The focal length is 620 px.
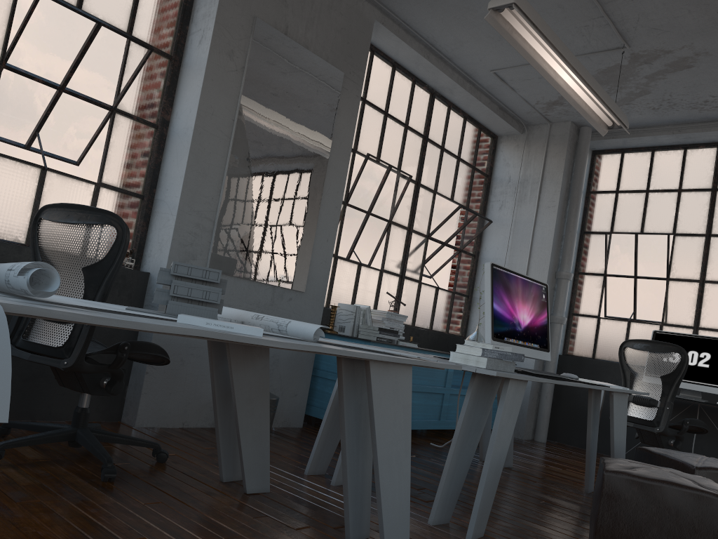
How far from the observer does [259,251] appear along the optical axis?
13.6 feet

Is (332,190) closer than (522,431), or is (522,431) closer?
(332,190)

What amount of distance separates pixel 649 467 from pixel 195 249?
106 inches

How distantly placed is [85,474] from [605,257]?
5525 mm

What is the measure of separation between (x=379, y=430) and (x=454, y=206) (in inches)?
1417

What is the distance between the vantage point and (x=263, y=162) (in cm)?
410

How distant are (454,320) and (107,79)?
4.21 metres

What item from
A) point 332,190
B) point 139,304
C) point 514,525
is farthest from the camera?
point 332,190

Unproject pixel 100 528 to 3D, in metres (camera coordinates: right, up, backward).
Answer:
(-0.82, -0.77, -1.98)

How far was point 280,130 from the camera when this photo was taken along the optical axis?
418cm

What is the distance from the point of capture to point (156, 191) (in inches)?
152

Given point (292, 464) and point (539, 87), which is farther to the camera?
point (539, 87)

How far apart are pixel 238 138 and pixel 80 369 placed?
1962 millimetres

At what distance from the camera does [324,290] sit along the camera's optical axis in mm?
4641

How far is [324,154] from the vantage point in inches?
177

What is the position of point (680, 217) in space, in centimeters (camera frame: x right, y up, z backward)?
(319, 69, -616)

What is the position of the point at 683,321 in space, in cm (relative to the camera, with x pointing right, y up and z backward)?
(312, -33, -599)

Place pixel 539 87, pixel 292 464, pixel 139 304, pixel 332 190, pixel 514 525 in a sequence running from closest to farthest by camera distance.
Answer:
pixel 514 525 → pixel 292 464 → pixel 139 304 → pixel 332 190 → pixel 539 87

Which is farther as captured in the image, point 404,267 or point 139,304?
point 404,267

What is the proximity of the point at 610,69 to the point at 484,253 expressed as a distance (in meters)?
2.27

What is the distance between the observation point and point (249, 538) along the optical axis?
2120 mm

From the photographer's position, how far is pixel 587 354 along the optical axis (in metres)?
6.53

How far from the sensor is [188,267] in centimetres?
207
